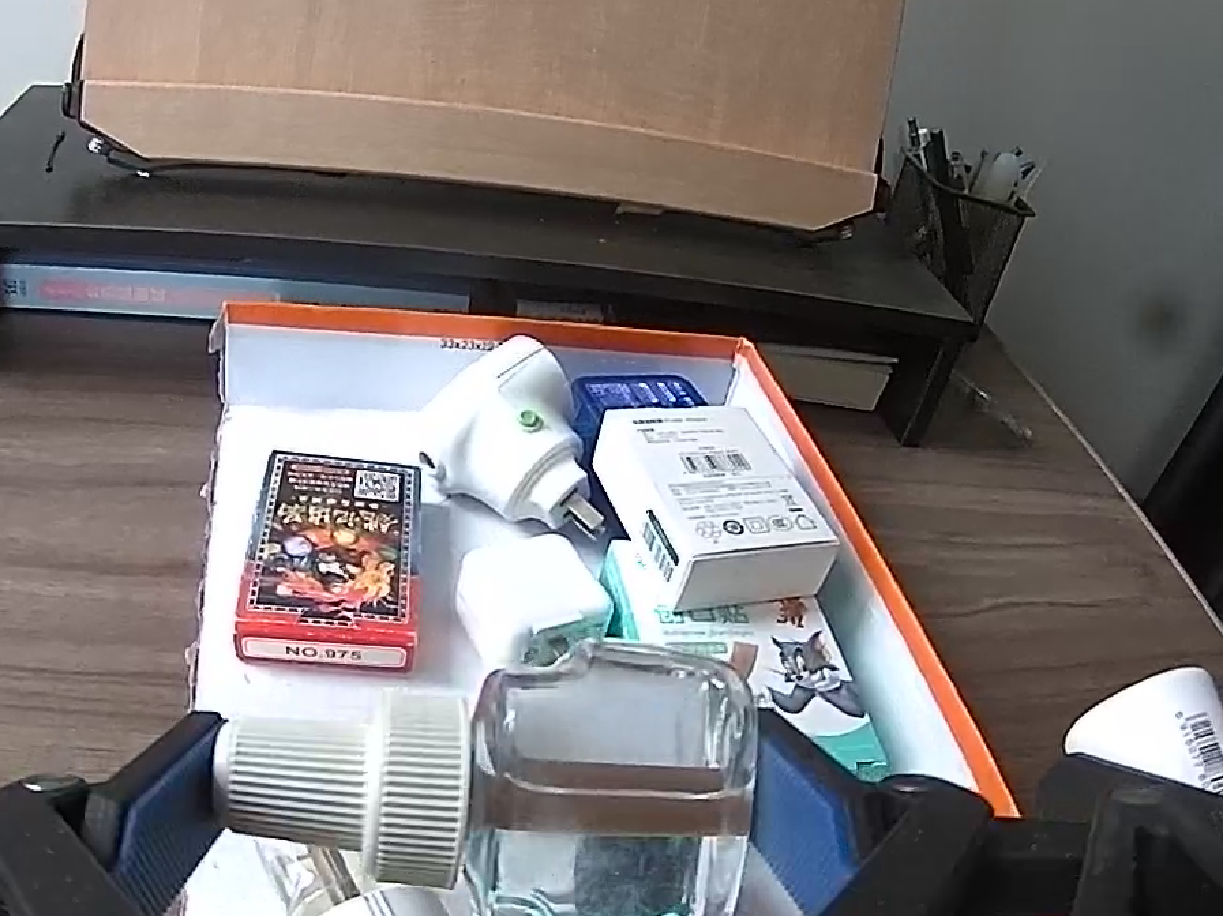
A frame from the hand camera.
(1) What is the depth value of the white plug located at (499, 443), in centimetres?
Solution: The depth is 36.6 cm.
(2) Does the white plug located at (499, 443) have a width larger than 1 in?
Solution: yes
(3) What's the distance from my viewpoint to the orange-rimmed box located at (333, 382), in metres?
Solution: It's roughly 0.421 m from the lens.
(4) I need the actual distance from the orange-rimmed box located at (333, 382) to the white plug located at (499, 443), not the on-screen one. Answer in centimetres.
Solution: Straight line: 9.2 cm.
